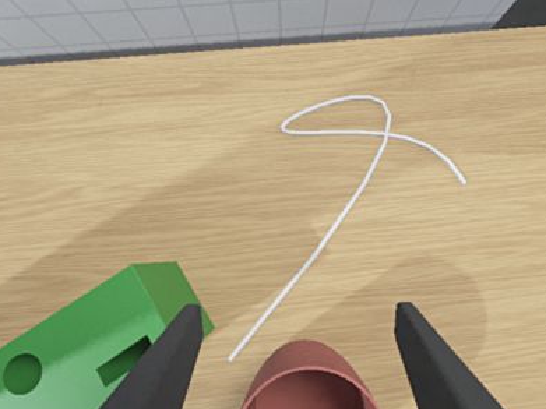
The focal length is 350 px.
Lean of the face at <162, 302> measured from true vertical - 0 degrees
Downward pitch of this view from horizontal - 82 degrees
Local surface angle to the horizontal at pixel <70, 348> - 0 degrees
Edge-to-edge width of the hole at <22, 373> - 0.8 inches
